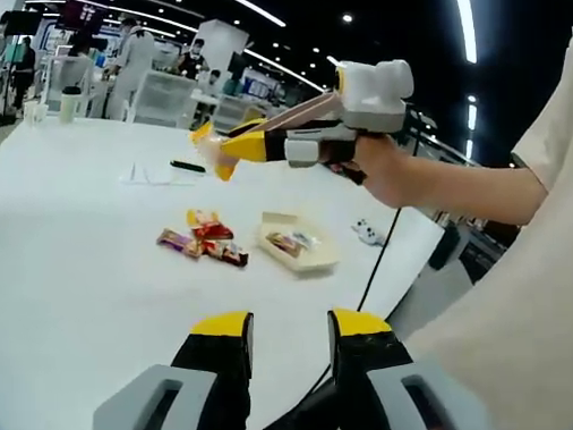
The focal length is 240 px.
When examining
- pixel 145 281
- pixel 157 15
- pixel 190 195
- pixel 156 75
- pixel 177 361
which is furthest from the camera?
pixel 157 15

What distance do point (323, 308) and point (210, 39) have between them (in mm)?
5989

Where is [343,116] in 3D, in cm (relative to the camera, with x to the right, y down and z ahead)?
(5.6, -9.6, 21.7)

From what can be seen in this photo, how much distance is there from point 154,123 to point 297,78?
4.169 meters

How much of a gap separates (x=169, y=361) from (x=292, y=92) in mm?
5544

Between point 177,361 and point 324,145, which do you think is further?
point 324,145

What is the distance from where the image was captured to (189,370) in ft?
0.198

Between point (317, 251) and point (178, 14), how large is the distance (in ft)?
21.610

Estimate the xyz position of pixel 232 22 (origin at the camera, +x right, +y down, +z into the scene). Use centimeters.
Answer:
(-127.0, -444.4, 416.6)

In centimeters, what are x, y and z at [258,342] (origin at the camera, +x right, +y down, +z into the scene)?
(-4.0, 18.5, 31.3)

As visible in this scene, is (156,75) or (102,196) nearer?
(102,196)

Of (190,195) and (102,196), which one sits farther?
(190,195)

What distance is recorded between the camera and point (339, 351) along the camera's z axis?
0.076 meters

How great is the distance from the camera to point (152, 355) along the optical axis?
22.2cm

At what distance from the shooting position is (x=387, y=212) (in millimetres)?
1256

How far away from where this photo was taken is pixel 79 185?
15.74 inches

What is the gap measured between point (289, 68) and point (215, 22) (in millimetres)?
2177

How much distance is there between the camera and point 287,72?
15.506 ft

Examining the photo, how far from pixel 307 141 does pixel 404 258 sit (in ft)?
2.396

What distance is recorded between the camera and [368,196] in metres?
1.386

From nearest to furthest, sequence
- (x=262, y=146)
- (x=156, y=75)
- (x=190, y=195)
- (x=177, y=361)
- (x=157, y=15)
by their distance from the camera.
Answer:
(x=177, y=361) → (x=262, y=146) → (x=190, y=195) → (x=156, y=75) → (x=157, y=15)

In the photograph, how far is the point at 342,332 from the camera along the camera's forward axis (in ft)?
0.283

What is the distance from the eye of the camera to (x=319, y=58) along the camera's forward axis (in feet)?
14.963
